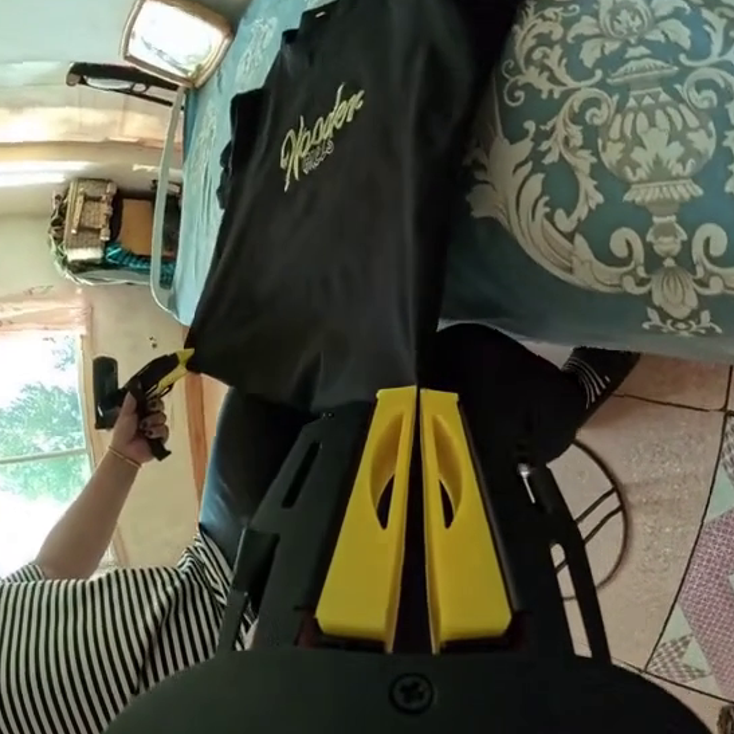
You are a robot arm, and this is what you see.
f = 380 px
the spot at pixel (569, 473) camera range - 706 mm.
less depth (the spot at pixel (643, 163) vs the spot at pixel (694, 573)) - The spot at pixel (643, 163).
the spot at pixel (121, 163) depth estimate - 1820 mm.
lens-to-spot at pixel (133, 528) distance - 2968 mm.
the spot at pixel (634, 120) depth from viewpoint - 155 mm.
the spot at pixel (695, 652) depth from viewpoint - 426 mm.
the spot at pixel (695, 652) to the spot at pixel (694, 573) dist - 203 mm.
